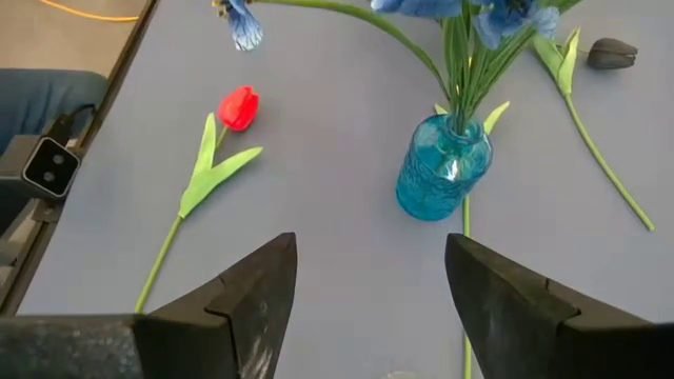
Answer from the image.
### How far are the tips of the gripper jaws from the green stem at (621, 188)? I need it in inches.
14.0 in

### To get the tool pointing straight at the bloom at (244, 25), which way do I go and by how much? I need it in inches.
1.6 in left; 2.6 in up

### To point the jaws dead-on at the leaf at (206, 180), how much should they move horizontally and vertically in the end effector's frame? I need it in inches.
5.5 in left; 1.9 in down

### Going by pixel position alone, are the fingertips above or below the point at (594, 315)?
above

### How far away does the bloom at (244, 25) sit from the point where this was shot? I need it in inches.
4.1 in

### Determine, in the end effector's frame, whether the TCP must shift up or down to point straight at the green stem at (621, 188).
down

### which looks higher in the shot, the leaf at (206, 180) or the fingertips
the leaf at (206, 180)

